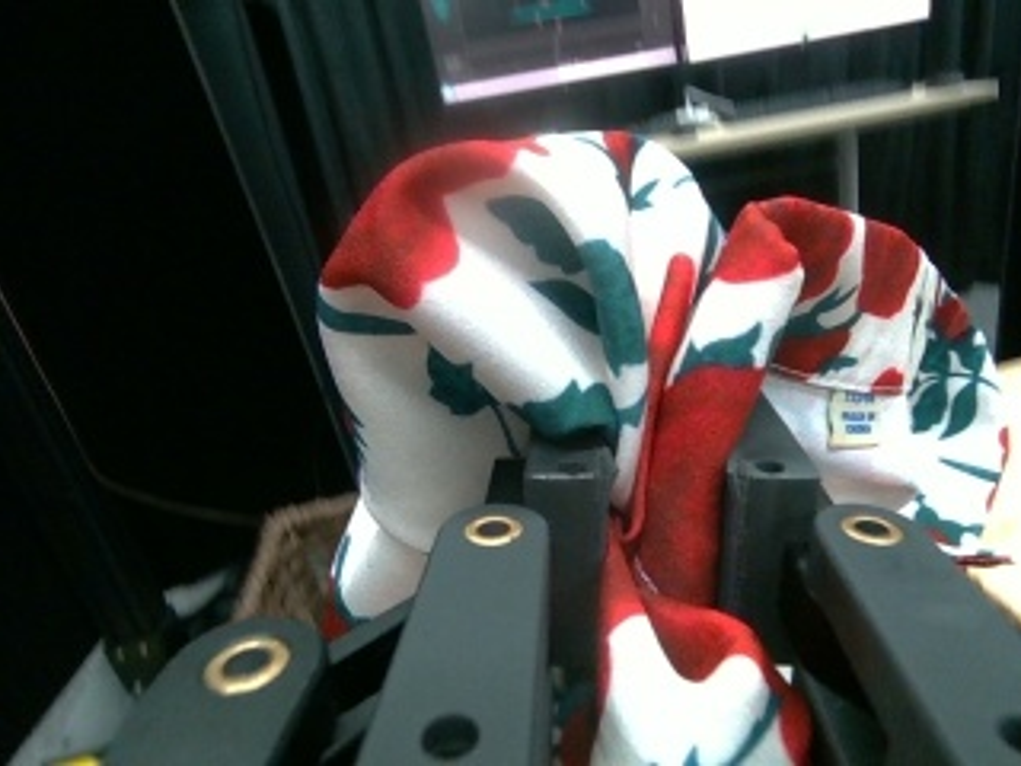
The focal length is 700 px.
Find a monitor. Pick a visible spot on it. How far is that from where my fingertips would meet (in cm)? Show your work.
Where the fingertips would meet: at (631, 430), depth ≈ 11.4 cm
Monitor: at (512, 46), depth ≈ 158.2 cm
Ahead = object depth - fingertip depth = 158.2 - 11.4 = 146.8 cm
Right of the fingertips ≈ -14.9 cm
Down from the fingertips ≈ -78.3 cm
Total distance = √(ahead² + right² + down²) = √(146.8² + (-14.9)² + (-78.3)²) = 167.0 cm
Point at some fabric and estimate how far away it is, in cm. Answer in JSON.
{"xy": [550, 304], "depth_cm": 9.0}
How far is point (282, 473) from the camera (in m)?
1.313
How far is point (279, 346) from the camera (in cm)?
121.5
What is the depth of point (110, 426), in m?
1.169
